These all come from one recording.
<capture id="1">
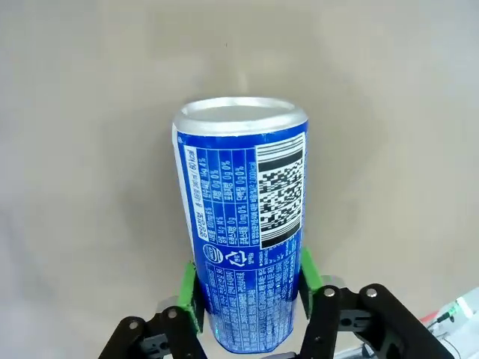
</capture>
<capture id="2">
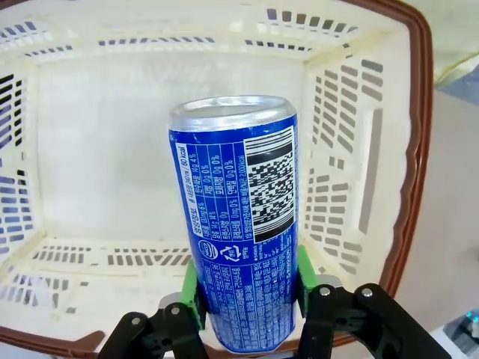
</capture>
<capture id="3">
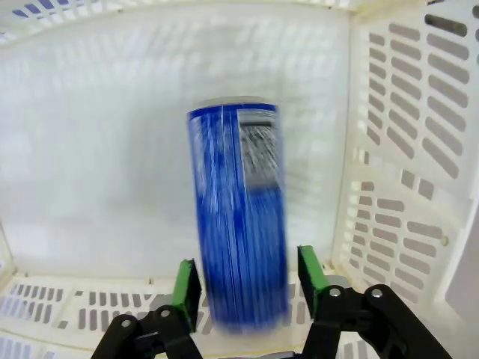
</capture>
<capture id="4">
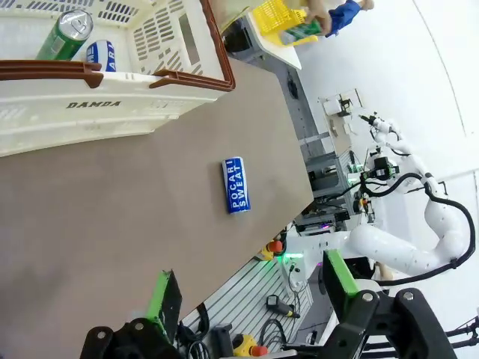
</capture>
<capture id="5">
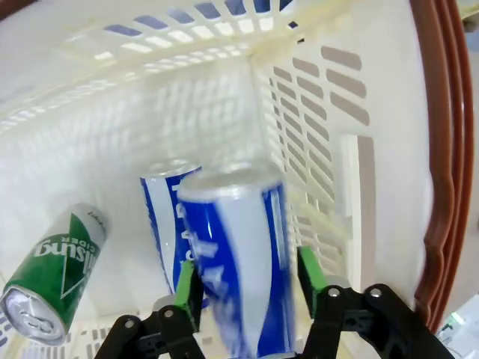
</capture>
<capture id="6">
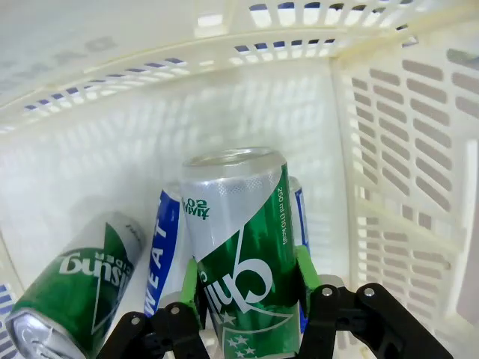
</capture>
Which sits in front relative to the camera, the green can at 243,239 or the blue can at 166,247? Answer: The green can
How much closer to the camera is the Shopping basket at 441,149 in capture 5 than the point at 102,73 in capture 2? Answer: 20.7 cm
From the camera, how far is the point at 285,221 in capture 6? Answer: 11.6 cm
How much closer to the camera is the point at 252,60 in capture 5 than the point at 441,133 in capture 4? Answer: 329.5 cm
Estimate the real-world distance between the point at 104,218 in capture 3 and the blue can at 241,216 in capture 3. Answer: 15.2 cm
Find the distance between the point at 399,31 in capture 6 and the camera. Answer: 11.6 cm
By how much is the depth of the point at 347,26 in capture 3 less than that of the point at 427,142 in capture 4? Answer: 353.0 cm
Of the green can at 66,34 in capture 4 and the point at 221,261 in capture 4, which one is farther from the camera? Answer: The point at 221,261 in capture 4
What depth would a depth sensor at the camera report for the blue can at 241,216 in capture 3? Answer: 12.6 cm
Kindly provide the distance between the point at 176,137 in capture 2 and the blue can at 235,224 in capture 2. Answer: 3.7 cm
